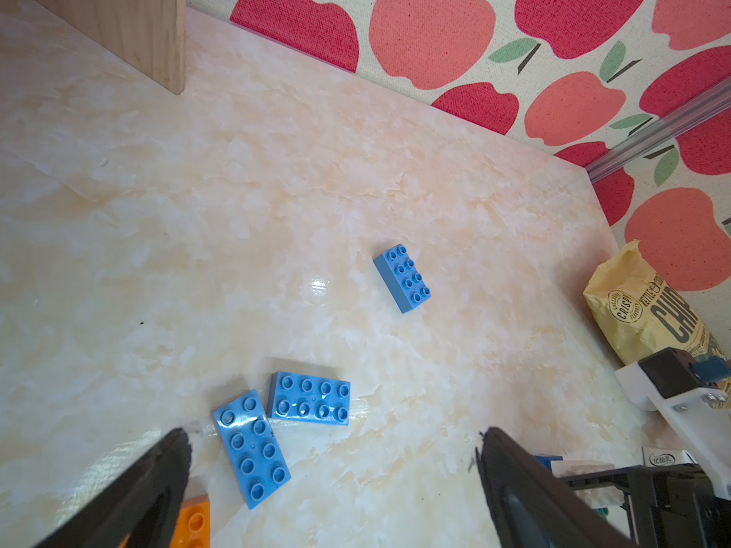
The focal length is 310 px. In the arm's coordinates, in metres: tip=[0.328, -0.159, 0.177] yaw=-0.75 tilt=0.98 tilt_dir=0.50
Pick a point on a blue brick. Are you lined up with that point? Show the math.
Blue brick: pixel (262, 474)
Going straight down, the gripper lands at: (251, 431)
Offset right in the picture ≈ 0.012 m
Offset up in the picture ≈ -0.024 m
Picture right, in the arm's axes = (cos(yaw), sin(yaw)) = (cos(-0.75), sin(-0.75)) = (0.732, -0.682)
Picture up, in the arm's axes = (-sin(yaw), cos(yaw)) = (0.682, 0.732)
Move = offset right * picture right + offset up * picture up = 0.012 * (0.732, -0.682) + (-0.024) * (0.682, 0.732) = (-0.008, -0.026) m
Goal = tip + move = (0.328, -0.159) + (-0.008, -0.026) = (0.320, -0.185) m
Length of the move = sqrt((-0.008)^2 + (-0.026)^2) = 0.027 m
Lined up (within 0.02 m)? 0.027 >= 0.02, so no
